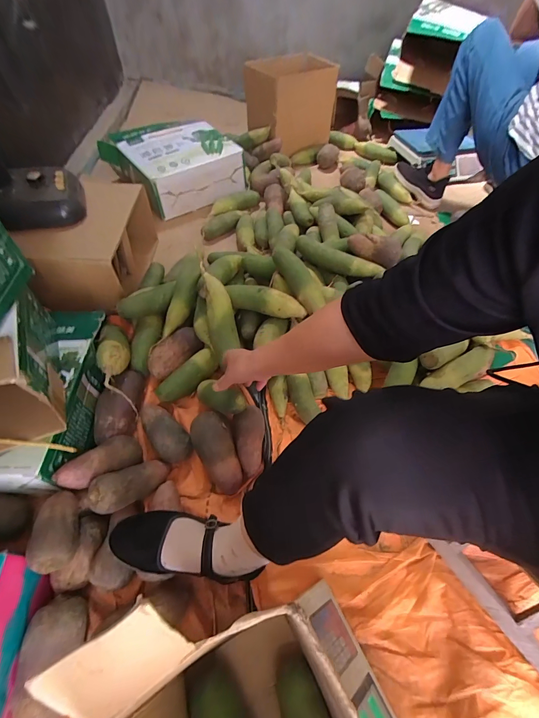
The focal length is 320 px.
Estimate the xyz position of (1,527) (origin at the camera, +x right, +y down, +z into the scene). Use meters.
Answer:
(-0.437, 0.282, 0.527)

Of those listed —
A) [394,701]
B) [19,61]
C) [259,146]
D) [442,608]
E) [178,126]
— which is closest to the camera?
[394,701]

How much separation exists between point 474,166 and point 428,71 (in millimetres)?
585

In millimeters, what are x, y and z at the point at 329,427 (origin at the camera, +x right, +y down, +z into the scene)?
(48, 56, 243)

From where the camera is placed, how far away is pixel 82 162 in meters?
1.305

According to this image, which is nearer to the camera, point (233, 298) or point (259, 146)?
point (233, 298)

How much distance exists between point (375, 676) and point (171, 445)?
19.78 inches

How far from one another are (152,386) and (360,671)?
2.118 feet

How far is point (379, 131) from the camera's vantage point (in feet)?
5.609

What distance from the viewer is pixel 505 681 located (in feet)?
1.332

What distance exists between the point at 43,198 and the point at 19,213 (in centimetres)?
6.5

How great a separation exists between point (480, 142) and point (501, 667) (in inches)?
56.08

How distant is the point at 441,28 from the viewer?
1506mm

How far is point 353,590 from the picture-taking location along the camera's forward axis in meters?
0.501

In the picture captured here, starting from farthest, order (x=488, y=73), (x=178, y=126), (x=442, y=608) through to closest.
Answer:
(x=178, y=126) > (x=488, y=73) > (x=442, y=608)

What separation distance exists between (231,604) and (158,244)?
106.3 cm

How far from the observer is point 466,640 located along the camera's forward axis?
444mm

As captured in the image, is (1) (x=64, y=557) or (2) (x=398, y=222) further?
(2) (x=398, y=222)

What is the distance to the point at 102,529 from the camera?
1.762ft

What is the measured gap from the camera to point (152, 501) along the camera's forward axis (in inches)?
21.97

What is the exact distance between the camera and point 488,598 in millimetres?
486

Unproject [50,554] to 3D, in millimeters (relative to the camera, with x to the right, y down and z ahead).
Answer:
(-311, 283, 451)

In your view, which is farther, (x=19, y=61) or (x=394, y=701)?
(x=19, y=61)
